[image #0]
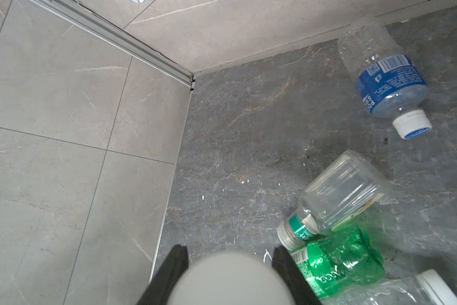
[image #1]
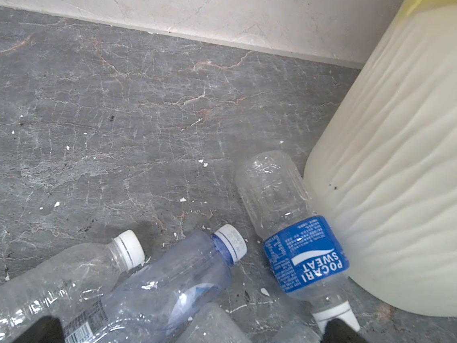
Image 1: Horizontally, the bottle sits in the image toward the left.
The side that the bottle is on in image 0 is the right.
